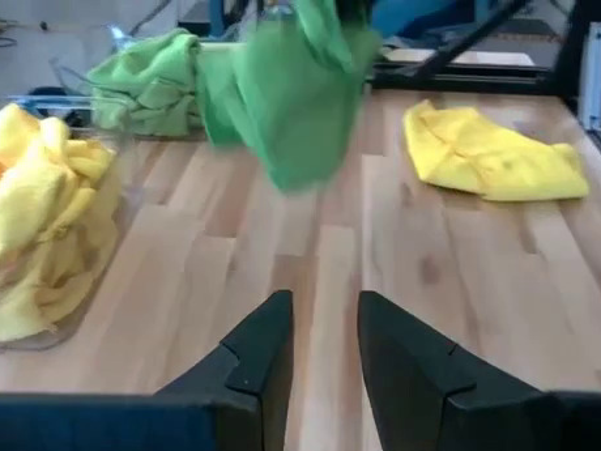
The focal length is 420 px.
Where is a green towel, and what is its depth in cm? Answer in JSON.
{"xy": [145, 76], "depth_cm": 54.2}
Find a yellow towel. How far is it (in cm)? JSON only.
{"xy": [473, 157], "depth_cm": 51.2}
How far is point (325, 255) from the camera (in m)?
0.433
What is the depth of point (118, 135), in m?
0.594
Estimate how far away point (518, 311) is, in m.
0.378
